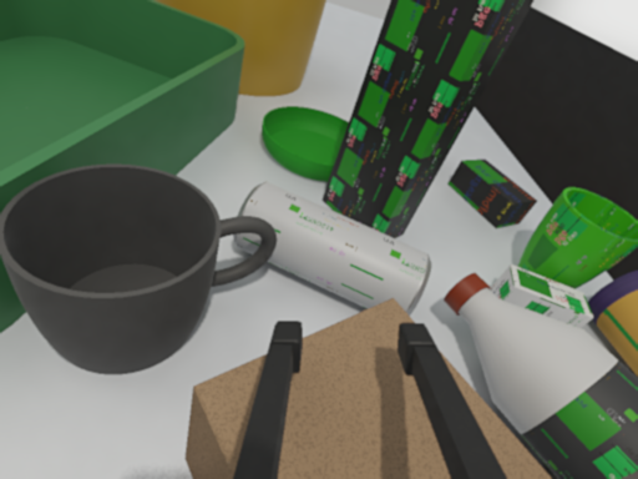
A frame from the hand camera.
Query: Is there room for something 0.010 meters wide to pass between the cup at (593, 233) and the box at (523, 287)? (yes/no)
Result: no
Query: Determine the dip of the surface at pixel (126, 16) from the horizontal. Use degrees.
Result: 90
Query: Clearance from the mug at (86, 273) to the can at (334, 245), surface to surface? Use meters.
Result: 0.007
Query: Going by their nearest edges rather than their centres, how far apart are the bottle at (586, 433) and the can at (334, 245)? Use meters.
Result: 0.018
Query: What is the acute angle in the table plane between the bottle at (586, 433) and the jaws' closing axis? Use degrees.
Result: 56
